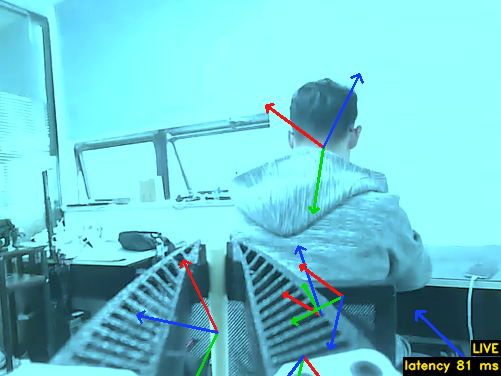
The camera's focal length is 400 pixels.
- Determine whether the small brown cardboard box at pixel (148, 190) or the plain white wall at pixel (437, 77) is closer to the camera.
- Looks like the plain white wall.
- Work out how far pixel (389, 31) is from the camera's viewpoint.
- Approximately 6.3ft.
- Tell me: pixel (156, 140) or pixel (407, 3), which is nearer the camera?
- Pixel (407, 3) sits closer.
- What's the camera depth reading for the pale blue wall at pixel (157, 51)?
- Looks like 8.4ft.
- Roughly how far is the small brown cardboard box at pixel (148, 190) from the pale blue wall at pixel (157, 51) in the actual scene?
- Around 3.0ft, point to point.
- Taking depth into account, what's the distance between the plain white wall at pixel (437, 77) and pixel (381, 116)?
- Roughly 1.0ft in a straight line.
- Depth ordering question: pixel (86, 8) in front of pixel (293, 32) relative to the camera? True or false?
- false
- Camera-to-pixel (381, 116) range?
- The depth is 6.3ft.
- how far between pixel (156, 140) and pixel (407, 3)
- Just about 5.3ft.
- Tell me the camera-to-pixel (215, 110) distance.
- Pixel (215, 110) sits about 7.9ft away.
